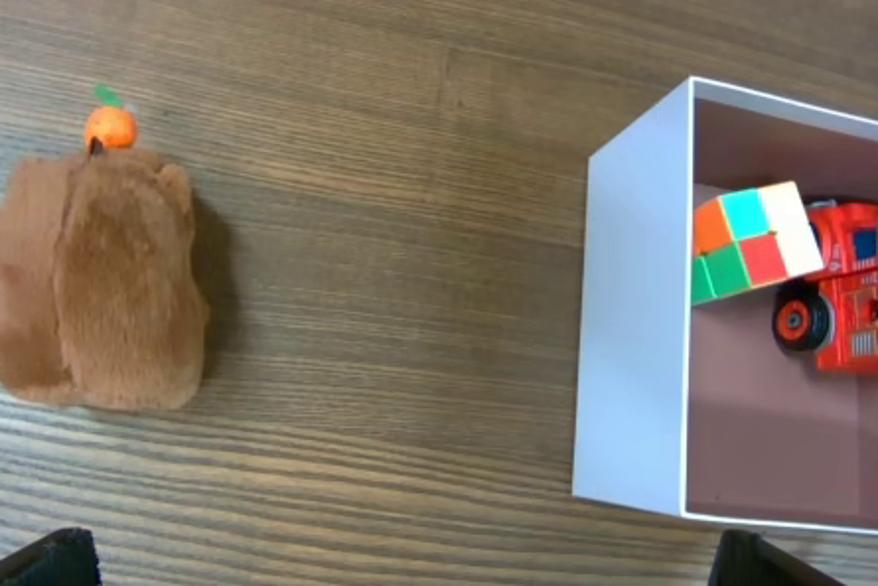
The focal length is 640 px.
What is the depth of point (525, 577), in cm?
32.6
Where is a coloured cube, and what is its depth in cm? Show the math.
Pixel: (754, 245)
Edge pixels: (733, 192), (759, 287)
Apparent span = √((759 − 733)² + (287 − 192)²) = 98 px
Actual span ≈ 5.0 cm
Distance = focal length × actual span ÷ apparent span = 640 × 5.0 ÷ 98 = 32.7 cm
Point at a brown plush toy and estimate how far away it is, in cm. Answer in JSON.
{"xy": [93, 312], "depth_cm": 21.9}
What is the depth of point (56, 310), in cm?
21.5
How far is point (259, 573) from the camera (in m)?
0.298
